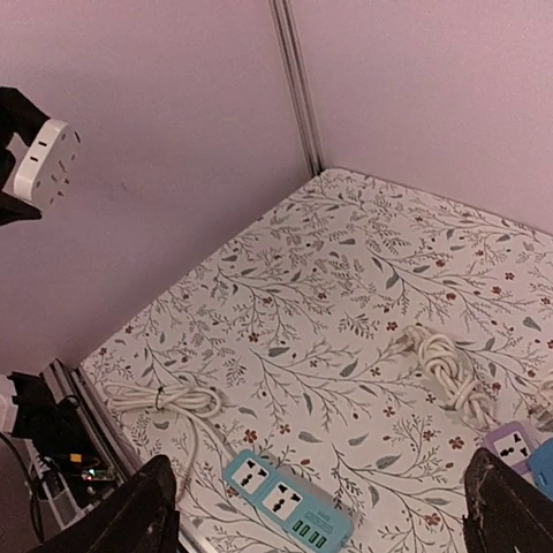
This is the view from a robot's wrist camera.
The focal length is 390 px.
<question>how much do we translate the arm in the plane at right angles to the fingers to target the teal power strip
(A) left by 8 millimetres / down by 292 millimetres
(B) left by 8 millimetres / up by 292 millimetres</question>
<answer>A</answer>
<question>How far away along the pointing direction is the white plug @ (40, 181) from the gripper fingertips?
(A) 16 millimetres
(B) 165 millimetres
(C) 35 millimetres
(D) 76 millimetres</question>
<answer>B</answer>
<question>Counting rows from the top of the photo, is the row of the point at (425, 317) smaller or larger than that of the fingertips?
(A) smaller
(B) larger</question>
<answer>A</answer>
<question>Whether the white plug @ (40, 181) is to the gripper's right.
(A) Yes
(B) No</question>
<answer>B</answer>
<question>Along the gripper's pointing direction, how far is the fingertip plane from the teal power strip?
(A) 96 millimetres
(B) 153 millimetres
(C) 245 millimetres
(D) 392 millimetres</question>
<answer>B</answer>
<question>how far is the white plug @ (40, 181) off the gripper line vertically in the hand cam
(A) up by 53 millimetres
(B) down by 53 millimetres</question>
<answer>A</answer>
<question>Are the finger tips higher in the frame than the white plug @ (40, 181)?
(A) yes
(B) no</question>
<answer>B</answer>
